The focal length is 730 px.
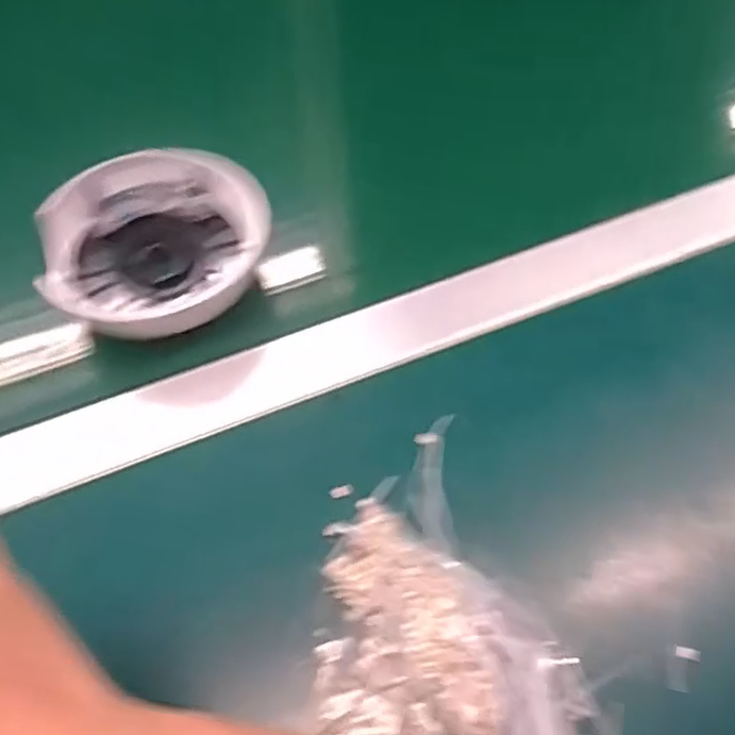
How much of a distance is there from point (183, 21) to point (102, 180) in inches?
18.09

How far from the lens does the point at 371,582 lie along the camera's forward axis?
1.053ft

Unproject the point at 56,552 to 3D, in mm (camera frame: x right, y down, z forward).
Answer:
(-136, 81, 317)

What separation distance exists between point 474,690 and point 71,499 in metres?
0.20

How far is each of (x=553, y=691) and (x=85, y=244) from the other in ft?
1.09

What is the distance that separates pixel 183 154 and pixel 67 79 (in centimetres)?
46.5

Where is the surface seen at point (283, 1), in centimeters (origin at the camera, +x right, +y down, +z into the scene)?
(-9.2, -40.2, 80.4)

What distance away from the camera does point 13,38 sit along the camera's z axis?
0.73 m

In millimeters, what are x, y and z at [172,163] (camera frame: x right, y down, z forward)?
(-111, -116, 415)

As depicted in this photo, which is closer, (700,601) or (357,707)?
(357,707)

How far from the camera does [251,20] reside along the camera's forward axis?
2.657ft

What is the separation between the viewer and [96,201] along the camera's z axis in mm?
415

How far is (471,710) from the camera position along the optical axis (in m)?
0.29

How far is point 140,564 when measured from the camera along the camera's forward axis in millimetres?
329

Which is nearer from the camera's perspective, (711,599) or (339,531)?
(339,531)

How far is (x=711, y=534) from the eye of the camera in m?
0.40

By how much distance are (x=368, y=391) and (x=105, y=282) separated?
157mm

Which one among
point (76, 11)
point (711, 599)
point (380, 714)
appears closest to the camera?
point (380, 714)

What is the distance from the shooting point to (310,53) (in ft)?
2.78

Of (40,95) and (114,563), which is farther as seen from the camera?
(40,95)

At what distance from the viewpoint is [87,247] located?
0.42 meters

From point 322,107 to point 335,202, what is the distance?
134 millimetres

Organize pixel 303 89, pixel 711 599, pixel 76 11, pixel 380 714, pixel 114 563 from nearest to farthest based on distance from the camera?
pixel 380 714
pixel 114 563
pixel 711 599
pixel 76 11
pixel 303 89
